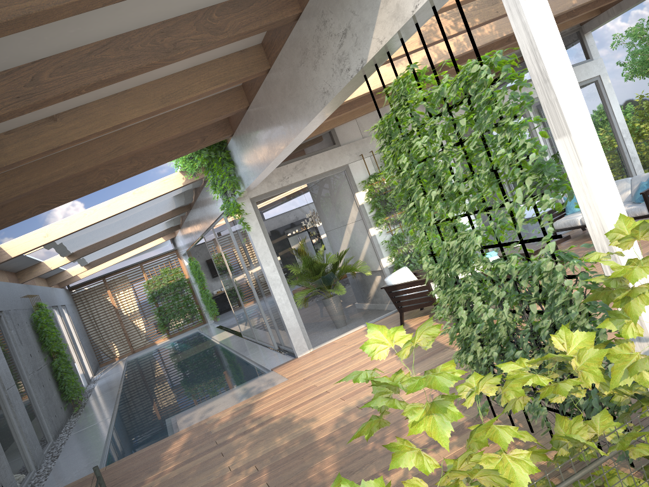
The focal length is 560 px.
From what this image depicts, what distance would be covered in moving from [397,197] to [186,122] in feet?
10.3

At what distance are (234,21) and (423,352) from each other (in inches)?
166

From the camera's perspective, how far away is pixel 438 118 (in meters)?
3.26

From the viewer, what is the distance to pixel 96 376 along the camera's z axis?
58.8ft

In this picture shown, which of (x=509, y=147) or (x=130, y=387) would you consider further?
(x=130, y=387)

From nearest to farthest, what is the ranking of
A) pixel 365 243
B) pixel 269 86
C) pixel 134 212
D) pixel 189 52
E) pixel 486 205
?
pixel 486 205 < pixel 189 52 < pixel 269 86 < pixel 365 243 < pixel 134 212

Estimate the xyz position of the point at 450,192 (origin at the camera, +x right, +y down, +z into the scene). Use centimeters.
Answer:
(75, -30, 332)

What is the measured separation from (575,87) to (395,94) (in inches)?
53.2

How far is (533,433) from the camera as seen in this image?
377 centimetres

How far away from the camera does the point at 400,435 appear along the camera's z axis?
14.9 ft

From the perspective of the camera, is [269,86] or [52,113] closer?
[52,113]

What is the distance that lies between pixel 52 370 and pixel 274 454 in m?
8.68

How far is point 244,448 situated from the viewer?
569 centimetres

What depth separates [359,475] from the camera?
4.14 metres

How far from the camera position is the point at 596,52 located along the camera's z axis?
11.5 m

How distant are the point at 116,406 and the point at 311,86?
30.4 feet

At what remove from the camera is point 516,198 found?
2.83 m

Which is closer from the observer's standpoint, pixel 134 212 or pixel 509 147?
pixel 509 147

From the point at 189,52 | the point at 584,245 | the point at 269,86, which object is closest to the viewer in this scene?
the point at 584,245

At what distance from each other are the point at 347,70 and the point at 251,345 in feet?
29.9

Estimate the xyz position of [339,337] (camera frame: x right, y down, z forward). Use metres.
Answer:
(0.24, 1.54, 9.24)

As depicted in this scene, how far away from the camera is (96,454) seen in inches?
308

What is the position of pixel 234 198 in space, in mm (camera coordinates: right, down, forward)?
(-1315, -665, 8244)
